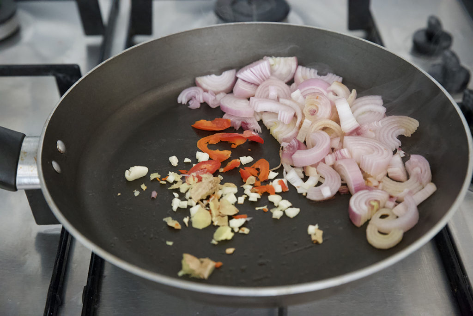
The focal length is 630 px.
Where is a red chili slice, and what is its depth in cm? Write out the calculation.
Pixel: (212, 124)
Edges: (191, 125), (230, 123)
Size in pixels = √((230 - 191)² + (125 - 123)²) = 39 px
Physical size ≈ 2.6 cm
Depth = focal length · physical size / size in pixels = 630 · 2.6 / 39 = 42.0 cm
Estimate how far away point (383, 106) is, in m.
0.414
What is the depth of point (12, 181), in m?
0.349
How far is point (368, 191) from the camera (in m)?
0.371
